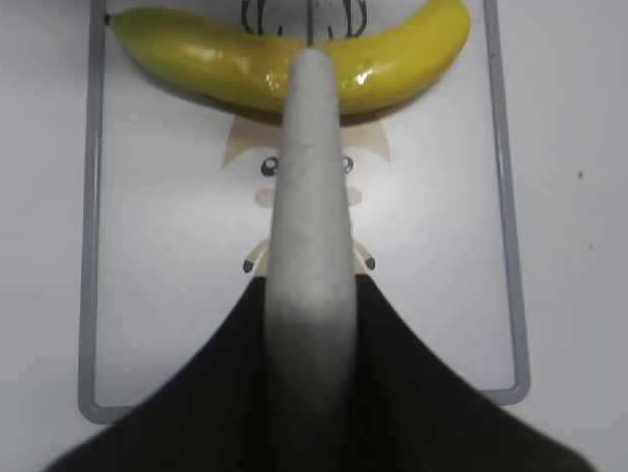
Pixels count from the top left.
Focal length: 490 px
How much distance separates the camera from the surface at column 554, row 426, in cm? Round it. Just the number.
25
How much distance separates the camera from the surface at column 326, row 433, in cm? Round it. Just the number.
9
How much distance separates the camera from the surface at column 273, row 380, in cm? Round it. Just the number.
9
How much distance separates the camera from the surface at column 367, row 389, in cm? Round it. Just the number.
9
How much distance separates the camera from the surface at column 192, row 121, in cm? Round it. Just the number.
26
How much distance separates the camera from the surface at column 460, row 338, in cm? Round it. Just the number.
25
